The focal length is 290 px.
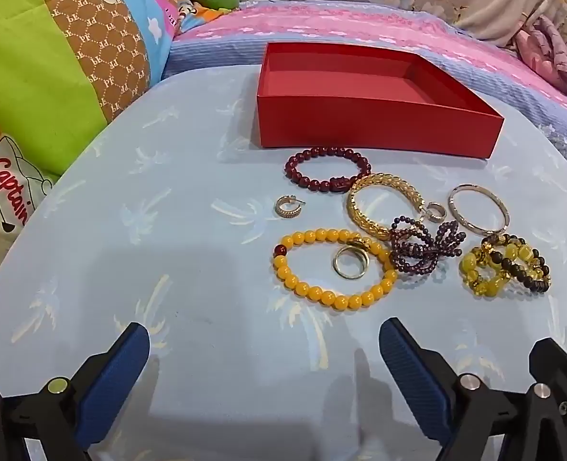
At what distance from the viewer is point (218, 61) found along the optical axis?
483 mm

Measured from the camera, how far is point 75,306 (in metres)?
0.144

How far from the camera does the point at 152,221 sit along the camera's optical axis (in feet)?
0.631

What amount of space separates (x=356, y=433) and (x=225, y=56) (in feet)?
1.886

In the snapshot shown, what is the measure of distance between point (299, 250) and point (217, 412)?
0.102 metres

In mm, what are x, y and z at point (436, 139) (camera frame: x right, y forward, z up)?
(143, 238, 84)

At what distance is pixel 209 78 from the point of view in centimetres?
40.2

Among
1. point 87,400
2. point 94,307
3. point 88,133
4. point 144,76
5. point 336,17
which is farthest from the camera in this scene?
point 336,17

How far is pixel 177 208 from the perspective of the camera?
0.201 meters

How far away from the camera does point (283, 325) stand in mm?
143

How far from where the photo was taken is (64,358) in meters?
0.120

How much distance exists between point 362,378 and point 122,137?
0.320 m

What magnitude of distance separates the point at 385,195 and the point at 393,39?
1.712ft

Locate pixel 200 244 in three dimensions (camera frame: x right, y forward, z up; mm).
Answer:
(-52, 179, -9)

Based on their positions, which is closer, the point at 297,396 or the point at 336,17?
the point at 297,396

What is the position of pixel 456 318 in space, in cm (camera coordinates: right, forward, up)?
(10.0, 14.2, -4.9)

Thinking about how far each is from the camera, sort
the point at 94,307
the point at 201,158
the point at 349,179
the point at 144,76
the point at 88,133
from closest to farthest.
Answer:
the point at 94,307
the point at 349,179
the point at 201,158
the point at 88,133
the point at 144,76

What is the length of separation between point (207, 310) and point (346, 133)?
0.593 feet

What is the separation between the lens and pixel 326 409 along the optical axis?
114mm

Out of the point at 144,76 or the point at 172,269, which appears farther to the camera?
the point at 144,76

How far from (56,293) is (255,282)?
13.5 centimetres

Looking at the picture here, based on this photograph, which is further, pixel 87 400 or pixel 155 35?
pixel 155 35

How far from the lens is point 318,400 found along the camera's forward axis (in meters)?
0.117
